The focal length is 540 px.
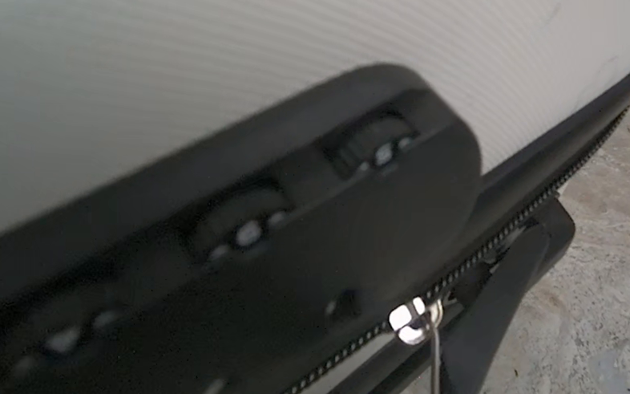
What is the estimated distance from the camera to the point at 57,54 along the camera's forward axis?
51 mm

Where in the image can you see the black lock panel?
[264,217]

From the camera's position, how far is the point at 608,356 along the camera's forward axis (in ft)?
0.677

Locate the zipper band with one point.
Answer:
(558, 182)

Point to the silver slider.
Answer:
[413, 321]

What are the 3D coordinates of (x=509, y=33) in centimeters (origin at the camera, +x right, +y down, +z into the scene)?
(3.1, -2.4, 7.8)

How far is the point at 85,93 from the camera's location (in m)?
0.054

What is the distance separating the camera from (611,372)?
0.203 m

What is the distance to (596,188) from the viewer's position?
9.87 inches

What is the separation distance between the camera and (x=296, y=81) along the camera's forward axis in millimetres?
64

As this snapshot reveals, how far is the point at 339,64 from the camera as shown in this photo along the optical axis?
0.214 ft

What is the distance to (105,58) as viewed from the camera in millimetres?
52

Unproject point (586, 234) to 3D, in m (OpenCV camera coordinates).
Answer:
(0.128, 0.017, 0.237)
